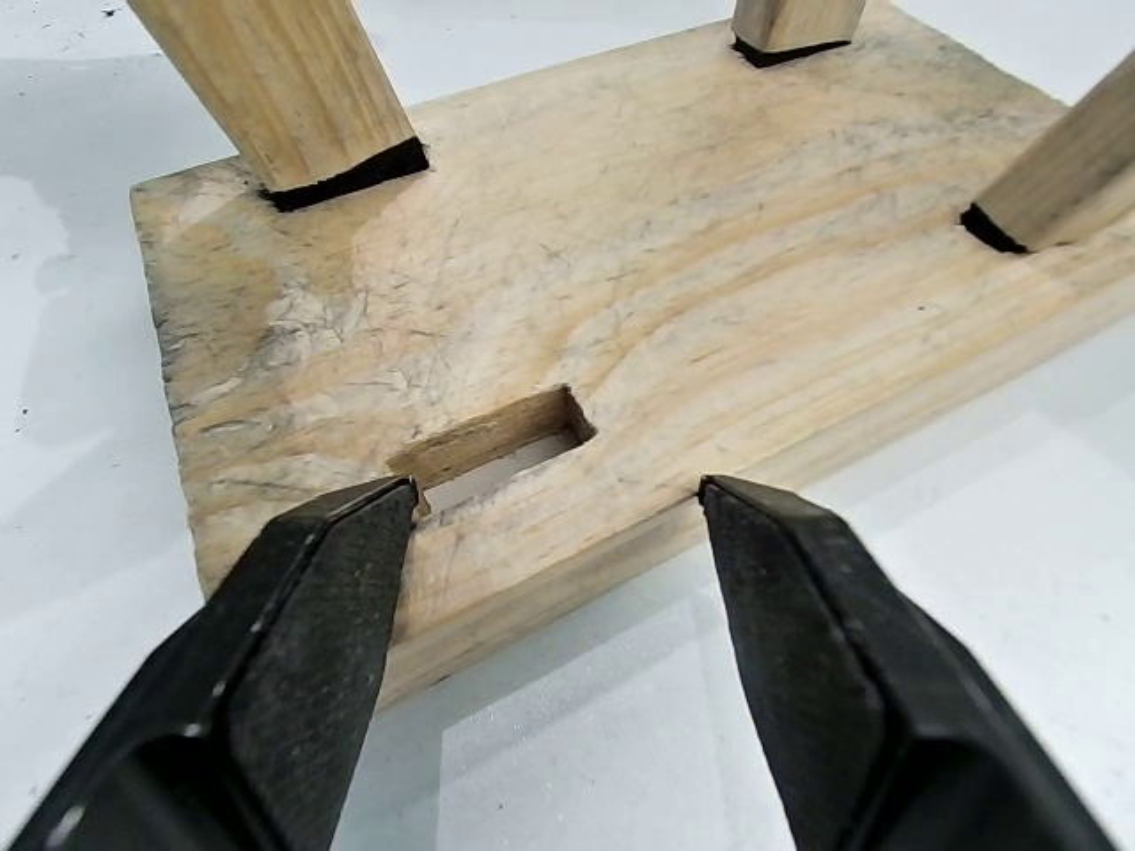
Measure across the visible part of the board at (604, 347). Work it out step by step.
Actual span: about 18.9 cm
Edges: (182, 465), (978, 243)
Apparent span = sqrt((978 - 182)^2 + (465 - 243)^2) = 826 px
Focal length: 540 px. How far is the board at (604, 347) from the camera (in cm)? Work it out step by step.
Depth = focal length * actual span / apparent span = 540 * 18.9 / 826 = 12.4 cm
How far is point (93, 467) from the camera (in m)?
0.146
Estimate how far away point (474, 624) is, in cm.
10.0
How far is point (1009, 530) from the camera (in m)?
0.135
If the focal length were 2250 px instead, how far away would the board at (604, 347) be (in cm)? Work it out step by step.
Depth = focal length * actual span / apparent span = 2250 * 18.9 / 826 = 51.5 cm
